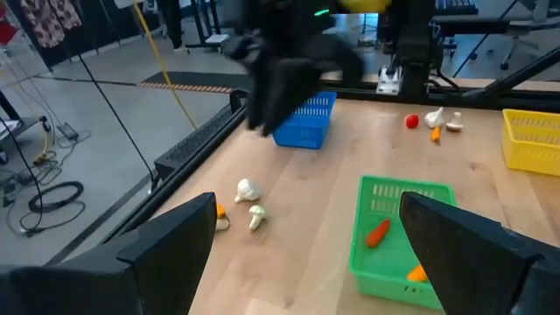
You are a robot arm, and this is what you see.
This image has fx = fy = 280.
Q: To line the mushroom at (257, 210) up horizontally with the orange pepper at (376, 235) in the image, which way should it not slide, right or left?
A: Left
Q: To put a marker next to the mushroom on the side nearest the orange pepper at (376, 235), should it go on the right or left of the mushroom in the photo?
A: Right
